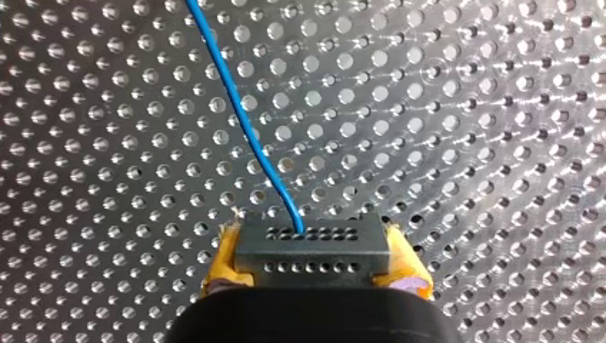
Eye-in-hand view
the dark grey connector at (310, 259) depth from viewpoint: 12.2cm
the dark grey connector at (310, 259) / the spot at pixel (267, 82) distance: 16.5cm
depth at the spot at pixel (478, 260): 27.3cm
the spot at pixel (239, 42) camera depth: 25.8cm
